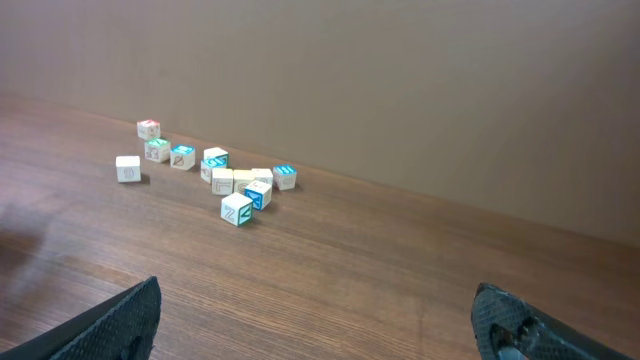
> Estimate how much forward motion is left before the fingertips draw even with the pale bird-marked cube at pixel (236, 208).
0.293 m.
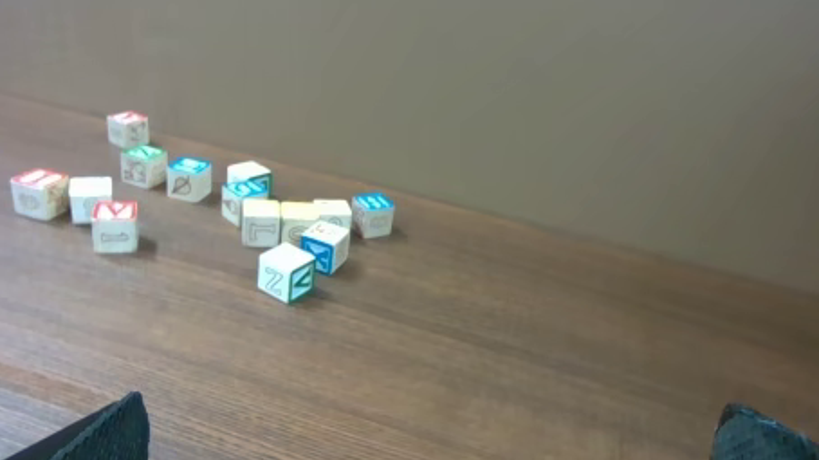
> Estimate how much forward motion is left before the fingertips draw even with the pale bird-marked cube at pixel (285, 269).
0.294 m.
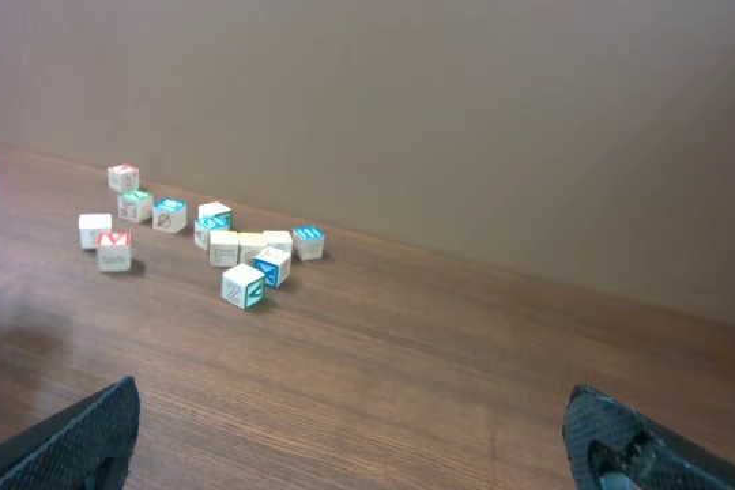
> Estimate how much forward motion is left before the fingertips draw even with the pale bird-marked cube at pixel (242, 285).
0.293 m.
